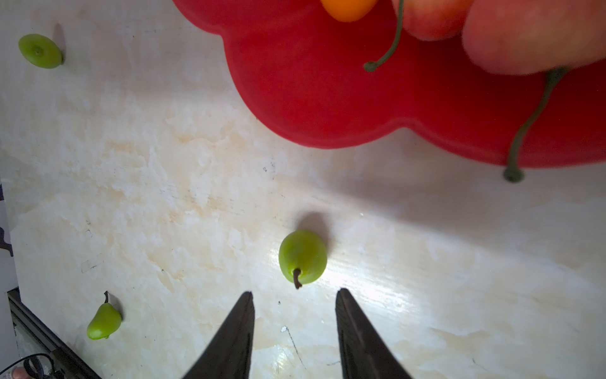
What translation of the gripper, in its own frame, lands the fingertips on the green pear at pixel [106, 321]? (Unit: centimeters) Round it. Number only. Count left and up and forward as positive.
23, -17, 10
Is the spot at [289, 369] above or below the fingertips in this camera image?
below
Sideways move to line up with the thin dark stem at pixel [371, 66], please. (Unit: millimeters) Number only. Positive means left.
-31
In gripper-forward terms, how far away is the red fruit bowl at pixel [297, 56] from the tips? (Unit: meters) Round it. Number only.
0.06
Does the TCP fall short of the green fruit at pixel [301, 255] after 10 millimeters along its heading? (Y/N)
Y
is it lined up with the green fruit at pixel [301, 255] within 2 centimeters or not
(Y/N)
Y
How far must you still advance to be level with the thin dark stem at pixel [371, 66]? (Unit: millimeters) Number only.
30
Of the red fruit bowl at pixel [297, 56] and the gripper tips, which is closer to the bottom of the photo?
the gripper tips
